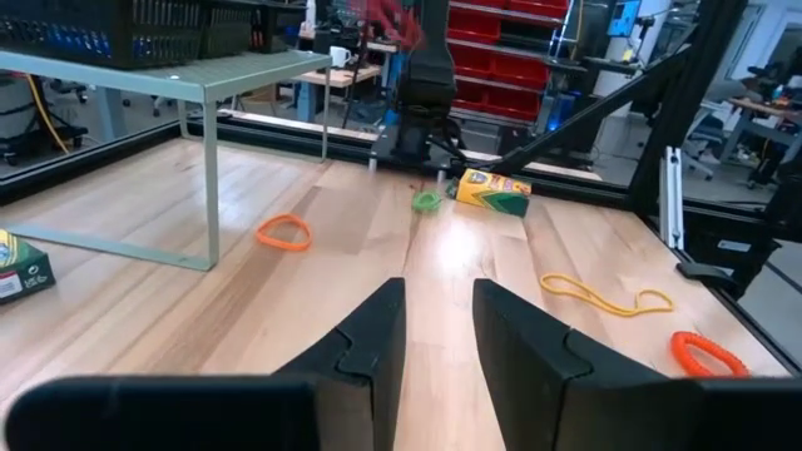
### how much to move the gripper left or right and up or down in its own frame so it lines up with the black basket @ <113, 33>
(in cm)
Left 20.2 centimeters, up 8.6 centimeters

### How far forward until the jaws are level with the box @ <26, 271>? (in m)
0.156 meters

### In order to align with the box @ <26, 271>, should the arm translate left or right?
Left

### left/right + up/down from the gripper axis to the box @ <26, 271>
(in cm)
Left 27.4 centimeters, down 6.8 centimeters

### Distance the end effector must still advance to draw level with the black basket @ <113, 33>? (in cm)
19.4 centimeters

